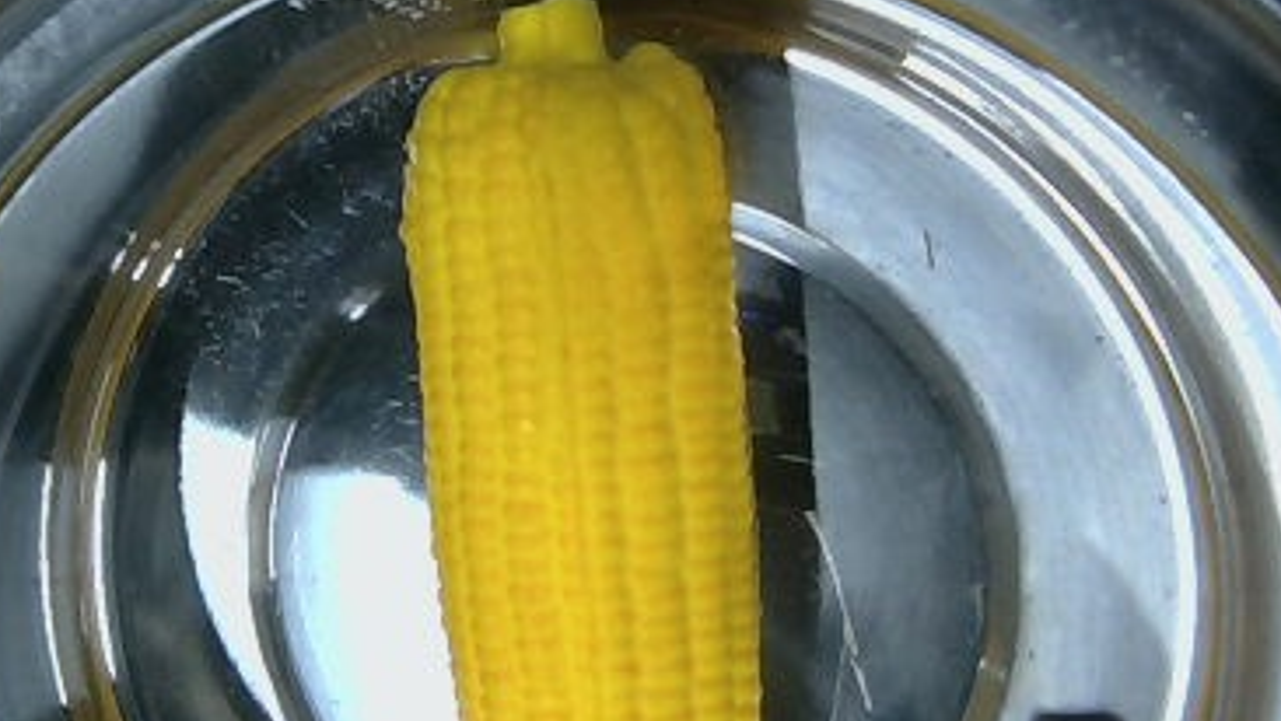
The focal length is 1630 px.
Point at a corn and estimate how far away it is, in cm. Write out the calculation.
Location: (572, 194)
Endpoints: (434, 521), (752, 491)
Span in pixels = √((752 - 434)² + (521 - 491)²) = 319 px
Real span ≈ 4.6 cm
Distance = focal length · real span / span in pixels = 1630 · 4.6 / 319 = 23.5 cm
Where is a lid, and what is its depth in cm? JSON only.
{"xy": [1132, 362], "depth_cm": 23.1}
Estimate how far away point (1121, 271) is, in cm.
22.3
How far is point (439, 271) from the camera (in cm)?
23.3
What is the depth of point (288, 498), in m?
0.305
